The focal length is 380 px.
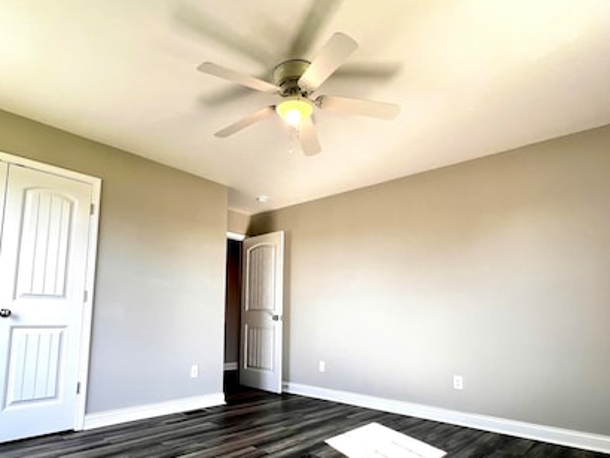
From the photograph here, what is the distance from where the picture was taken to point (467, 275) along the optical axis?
3.75 meters

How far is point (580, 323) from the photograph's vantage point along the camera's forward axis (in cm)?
313

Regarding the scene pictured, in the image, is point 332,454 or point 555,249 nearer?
point 332,454

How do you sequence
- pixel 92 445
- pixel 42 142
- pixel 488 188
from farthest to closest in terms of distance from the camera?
pixel 488 188 → pixel 42 142 → pixel 92 445

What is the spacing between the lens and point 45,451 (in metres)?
2.39

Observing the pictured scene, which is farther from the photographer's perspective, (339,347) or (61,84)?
(339,347)

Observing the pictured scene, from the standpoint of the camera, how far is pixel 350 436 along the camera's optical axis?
2.99 meters

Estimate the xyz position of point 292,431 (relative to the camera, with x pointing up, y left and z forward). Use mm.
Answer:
(-1739, 114, 3049)

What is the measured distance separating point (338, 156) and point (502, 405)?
2685 millimetres

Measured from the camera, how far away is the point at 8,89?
268 cm

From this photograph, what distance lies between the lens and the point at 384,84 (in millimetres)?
2721

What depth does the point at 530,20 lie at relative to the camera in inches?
88.8

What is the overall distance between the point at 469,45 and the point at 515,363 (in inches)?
100

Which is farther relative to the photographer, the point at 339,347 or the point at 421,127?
the point at 339,347

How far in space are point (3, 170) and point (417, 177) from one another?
380cm

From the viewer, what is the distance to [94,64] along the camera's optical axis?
8.06 feet

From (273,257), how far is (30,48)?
3.50 metres

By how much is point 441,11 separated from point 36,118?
118 inches

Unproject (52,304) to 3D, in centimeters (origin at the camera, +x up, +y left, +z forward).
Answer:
(-63, 208, 293)

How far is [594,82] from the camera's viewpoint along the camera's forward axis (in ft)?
9.23

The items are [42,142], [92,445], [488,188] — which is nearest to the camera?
[92,445]

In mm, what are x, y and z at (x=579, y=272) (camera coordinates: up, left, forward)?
(-384, -2170, 3215)

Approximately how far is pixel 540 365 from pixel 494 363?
0.35 meters
